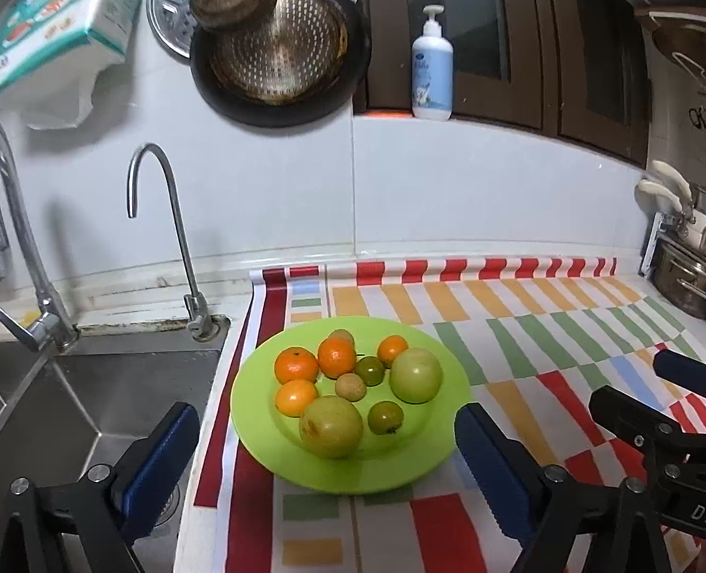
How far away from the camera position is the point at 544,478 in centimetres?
6.2

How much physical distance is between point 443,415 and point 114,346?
44.7cm

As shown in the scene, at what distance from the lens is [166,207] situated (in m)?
0.41

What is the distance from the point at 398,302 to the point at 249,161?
283mm

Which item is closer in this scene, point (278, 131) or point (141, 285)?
point (278, 131)

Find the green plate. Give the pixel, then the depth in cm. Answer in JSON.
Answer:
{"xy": [426, 462], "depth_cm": 21.4}

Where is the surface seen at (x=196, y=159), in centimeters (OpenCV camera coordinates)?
(-21.1, -18.0, 38.9)

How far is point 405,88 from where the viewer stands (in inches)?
17.44

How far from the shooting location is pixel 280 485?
0.682ft

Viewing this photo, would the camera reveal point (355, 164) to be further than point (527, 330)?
Yes

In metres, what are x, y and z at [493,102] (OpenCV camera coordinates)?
(0.249, -0.322, 0.465)

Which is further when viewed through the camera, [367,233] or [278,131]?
[367,233]

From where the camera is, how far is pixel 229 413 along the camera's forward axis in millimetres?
274

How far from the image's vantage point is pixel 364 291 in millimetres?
477

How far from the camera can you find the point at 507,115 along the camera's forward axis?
47.7 centimetres

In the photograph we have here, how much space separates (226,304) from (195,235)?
11.5 centimetres

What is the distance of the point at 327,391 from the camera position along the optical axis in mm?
296

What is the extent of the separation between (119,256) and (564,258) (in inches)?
30.61
